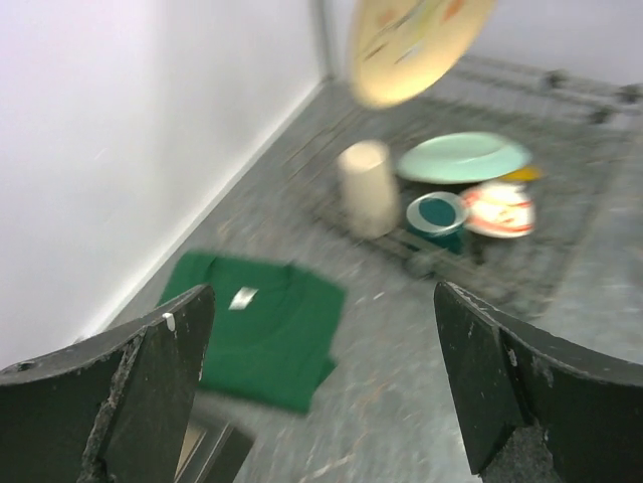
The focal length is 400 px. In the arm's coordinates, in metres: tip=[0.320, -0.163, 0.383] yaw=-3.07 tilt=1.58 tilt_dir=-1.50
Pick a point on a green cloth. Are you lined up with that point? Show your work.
Green cloth: at (268, 349)
Where the gripper would land, going straight down: (384, 472)
Gap right in the picture ≈ -0.134 m
Gap up in the picture ≈ 0.140 m
Picture right, in the arm's axes = (cos(yaw), sin(yaw)) = (cos(-3.07), sin(-3.07)) = (-0.997, -0.072)
Picture up, in the arm's axes = (-sin(yaw), cos(yaw)) = (0.072, -0.997)
Move = gap right × picture right + gap up × picture up = -0.134 × (-0.997, -0.072) + 0.140 × (0.072, -0.997) = (0.144, -0.130) m
Goal = tip + move = (0.320, -0.163) + (0.144, -0.130) = (0.464, -0.293) m
Length of the move = √(0.144² + (-0.130)²) = 0.194 m
Lined up (within 0.02 m)? 0.194 ≥ 0.02, so no
